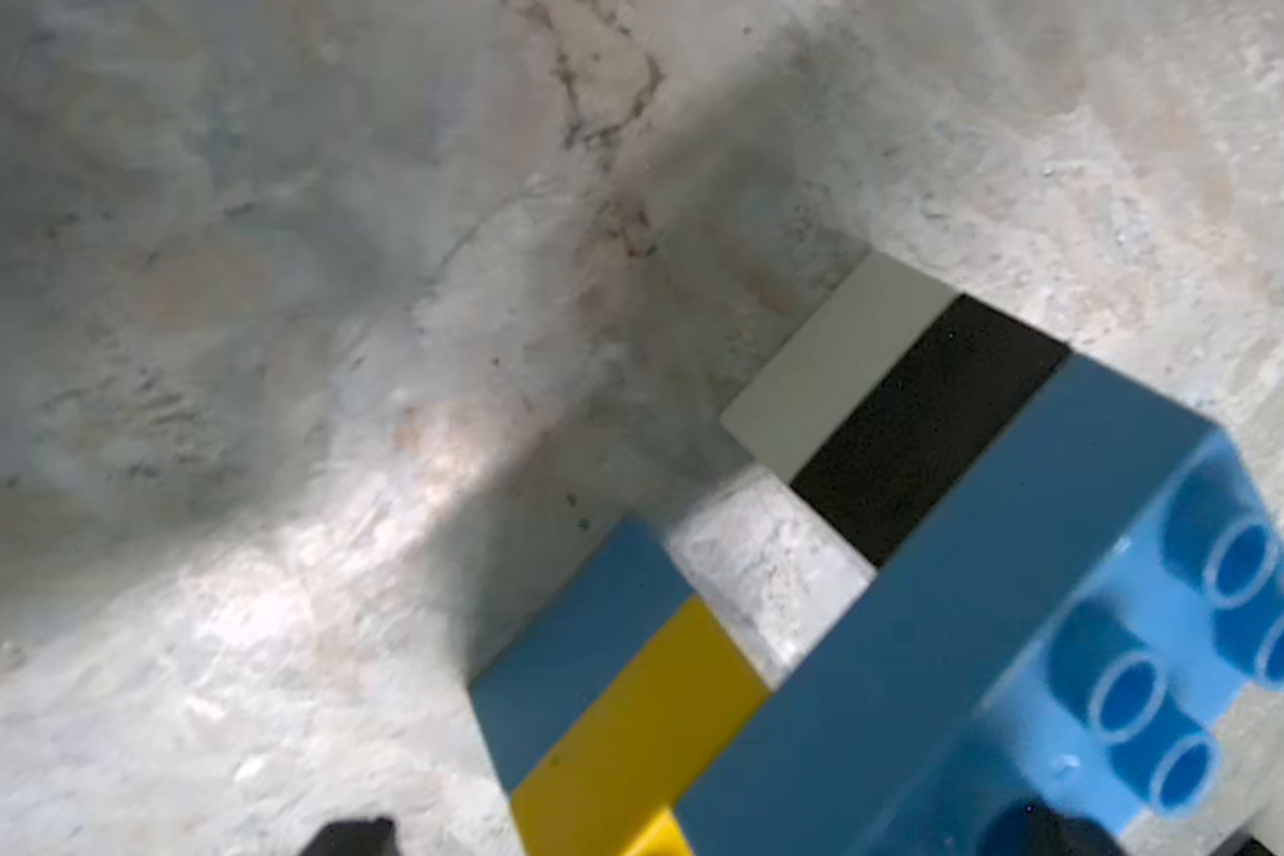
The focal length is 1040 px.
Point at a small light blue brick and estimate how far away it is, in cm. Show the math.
Location: (1043, 656)
Edges: (866, 591), (1130, 822)
Span in pixels = √((1130 - 866)² + (822 - 591)²) = 351 px
Actual span ≈ 3.4 cm
Distance from the camera = focal length · actual span / span in pixels = 1040 · 3.4 / 351 = 10.1 cm
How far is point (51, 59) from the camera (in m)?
0.098
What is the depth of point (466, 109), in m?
0.115
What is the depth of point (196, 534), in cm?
11.6
